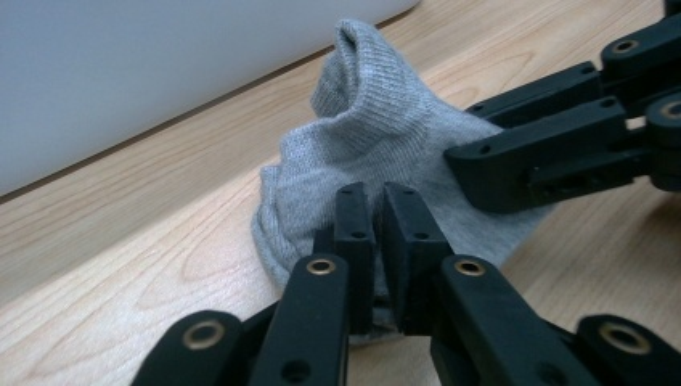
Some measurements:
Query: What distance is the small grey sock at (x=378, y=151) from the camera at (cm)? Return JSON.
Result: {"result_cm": 8.9}
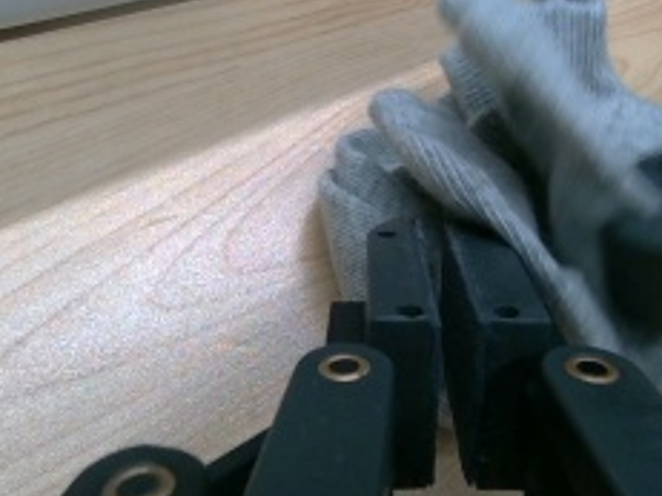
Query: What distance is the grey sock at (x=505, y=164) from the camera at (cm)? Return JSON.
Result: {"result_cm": 9.5}
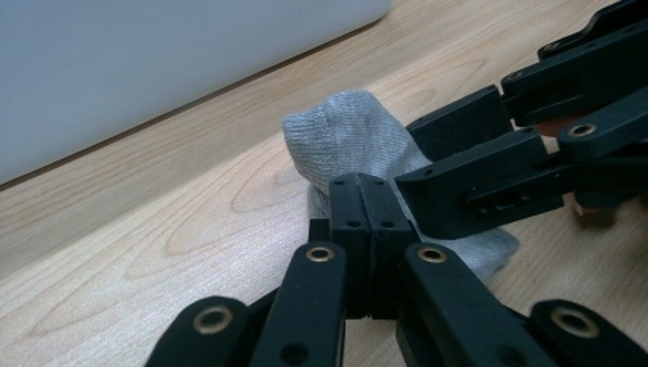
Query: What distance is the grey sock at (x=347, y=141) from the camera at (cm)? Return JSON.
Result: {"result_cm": 8.9}
